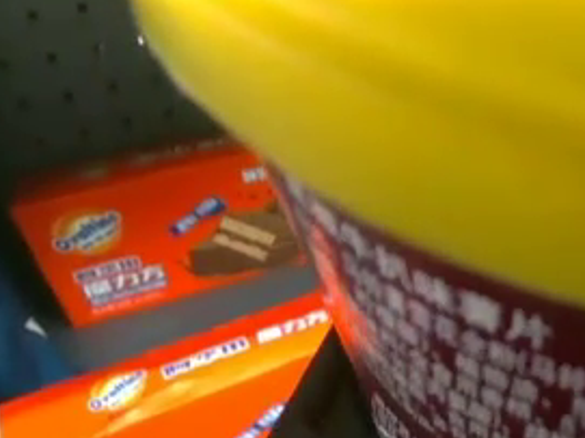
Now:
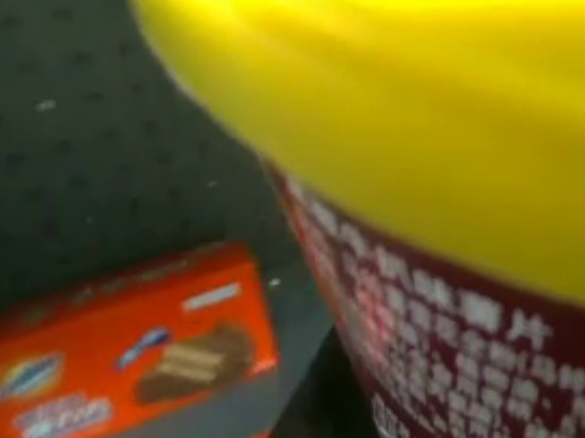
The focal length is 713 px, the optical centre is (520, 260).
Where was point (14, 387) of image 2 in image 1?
[75, 240]
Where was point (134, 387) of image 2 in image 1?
[190, 256]
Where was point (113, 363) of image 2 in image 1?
[170, 229]
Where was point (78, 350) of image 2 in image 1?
[137, 212]
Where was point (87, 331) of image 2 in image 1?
[146, 191]
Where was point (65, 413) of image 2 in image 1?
[124, 274]
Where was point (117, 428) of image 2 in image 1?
[173, 295]
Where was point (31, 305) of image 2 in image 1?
[94, 162]
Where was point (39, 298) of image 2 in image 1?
[102, 157]
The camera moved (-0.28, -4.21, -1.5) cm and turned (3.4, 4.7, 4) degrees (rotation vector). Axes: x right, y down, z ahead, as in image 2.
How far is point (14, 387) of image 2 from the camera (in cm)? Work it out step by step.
Match in image 1: (75, 240)
Lens distortion: small
Corrected for the turn = (75, 240) rotated by (-3.4, -4.7, -4) degrees = (-10, 317)
Parallax in y = 317 - 387 = -70 px
Pixels from centre = 317 - 260 = 57 px
Depth = (focal length * move down - pixels from centre * move ahead) / parallax = (713 * (-4.21) - 57 * (-1.5)) / (-70) = (-3001.73 - (-85.5)) / (-70) = -2916.23 / (-70) = 41.7 cm
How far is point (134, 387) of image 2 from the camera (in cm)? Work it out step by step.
Match in image 1: (190, 256)
Lens distortion: small
Corrected for the turn = (190, 256) rotated by (-3.4, -4.7, -4) degrees = (117, 325)
Parallax in y = 325 - 387 = -62 px
Pixels from centre = 325 - 260 = 65 px
Depth = (focal length * move down - pixels from centre * move ahead) / parallax = (713 * (-4.21) - 65 * (-1.5)) / (-62) = (-3001.73 - (-97.5)) / (-62) = -2904.23 / (-62) = 46.8 cm
